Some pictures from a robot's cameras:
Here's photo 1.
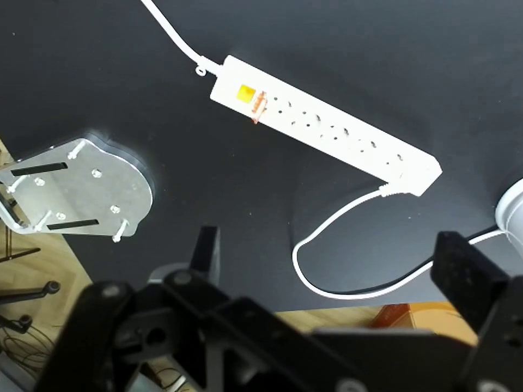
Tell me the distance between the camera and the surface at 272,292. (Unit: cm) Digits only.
76.6
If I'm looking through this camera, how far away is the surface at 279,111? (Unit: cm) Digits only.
51.5
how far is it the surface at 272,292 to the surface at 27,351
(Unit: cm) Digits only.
212.9
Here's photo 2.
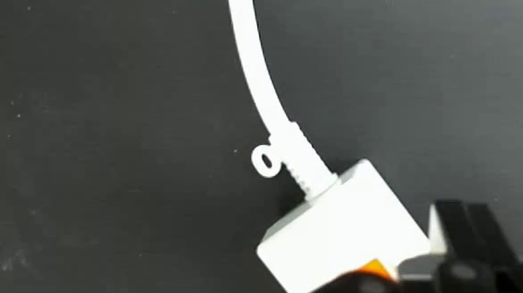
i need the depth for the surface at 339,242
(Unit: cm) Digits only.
24.7
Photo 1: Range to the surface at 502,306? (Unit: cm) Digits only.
9.8
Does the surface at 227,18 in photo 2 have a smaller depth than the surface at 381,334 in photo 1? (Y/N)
N.
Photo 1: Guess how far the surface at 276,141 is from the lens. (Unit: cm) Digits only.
57.7
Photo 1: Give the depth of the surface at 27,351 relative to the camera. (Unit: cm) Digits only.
224.8
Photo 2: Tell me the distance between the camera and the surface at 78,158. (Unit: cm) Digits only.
30.0
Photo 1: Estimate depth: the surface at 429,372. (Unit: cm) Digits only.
8.4
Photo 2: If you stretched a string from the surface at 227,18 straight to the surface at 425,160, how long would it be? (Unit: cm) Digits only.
10.0
